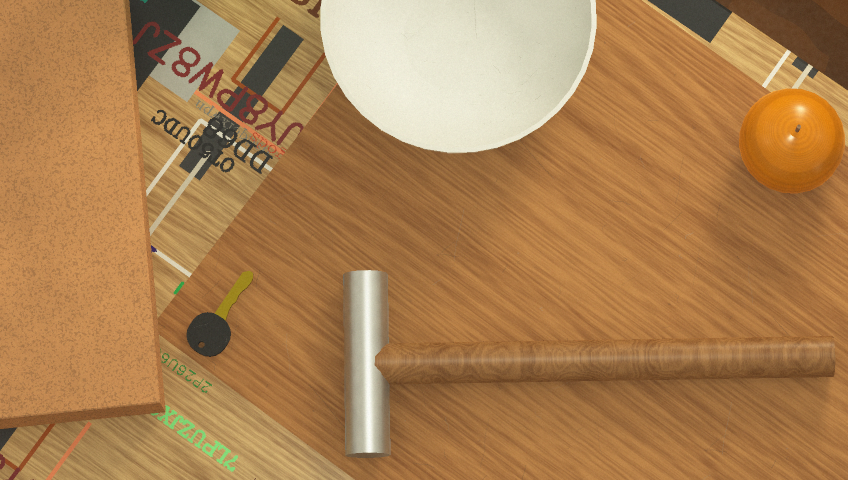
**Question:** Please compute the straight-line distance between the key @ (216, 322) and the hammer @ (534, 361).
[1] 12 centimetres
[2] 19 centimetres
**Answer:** [2] 19 centimetres

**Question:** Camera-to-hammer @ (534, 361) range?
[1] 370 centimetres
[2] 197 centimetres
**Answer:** [2] 197 centimetres

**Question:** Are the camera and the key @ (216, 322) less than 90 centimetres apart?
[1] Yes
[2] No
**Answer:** [2] No

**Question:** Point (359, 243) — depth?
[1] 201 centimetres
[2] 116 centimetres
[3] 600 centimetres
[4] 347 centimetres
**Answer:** [1] 201 centimetres

